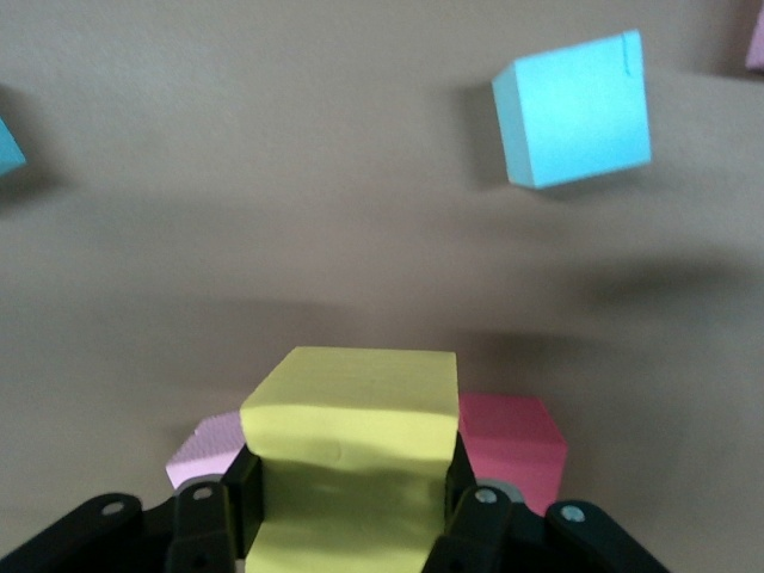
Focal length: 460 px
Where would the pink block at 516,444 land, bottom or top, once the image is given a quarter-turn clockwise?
Bottom

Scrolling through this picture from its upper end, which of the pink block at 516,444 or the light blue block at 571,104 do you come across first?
The light blue block

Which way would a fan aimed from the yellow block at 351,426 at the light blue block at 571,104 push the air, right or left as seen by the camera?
Right

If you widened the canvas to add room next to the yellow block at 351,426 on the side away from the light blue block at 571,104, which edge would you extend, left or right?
Left

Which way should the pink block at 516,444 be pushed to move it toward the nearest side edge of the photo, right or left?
Right

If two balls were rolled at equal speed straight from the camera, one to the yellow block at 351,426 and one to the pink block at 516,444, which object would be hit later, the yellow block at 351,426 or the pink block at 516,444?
The pink block

